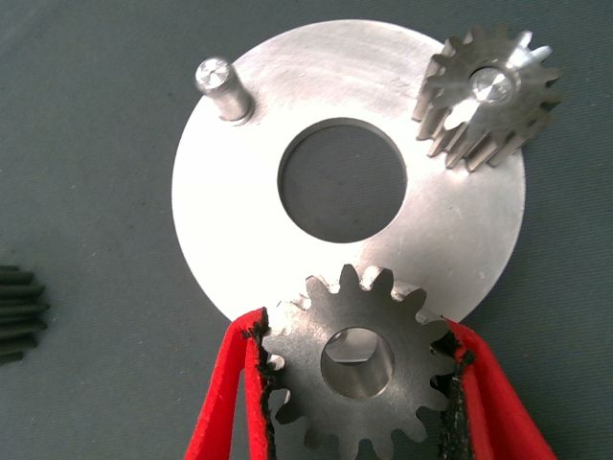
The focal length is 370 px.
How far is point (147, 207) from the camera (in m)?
0.152
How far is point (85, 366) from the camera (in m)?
0.145
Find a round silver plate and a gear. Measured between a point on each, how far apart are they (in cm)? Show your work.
Round silver plate: pixel (335, 72), depth ≈ 14.3 cm
Gear: pixel (354, 402), depth ≈ 7.5 cm
Offset across the image ≈ 9.6 cm
Depth offset = 14.3 − 7.5 = 6.8 cm
Distance = √(offset across the image² + depth offset²) = √(9.6² + 6.8²) = 11.8 cm
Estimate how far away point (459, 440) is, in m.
0.068
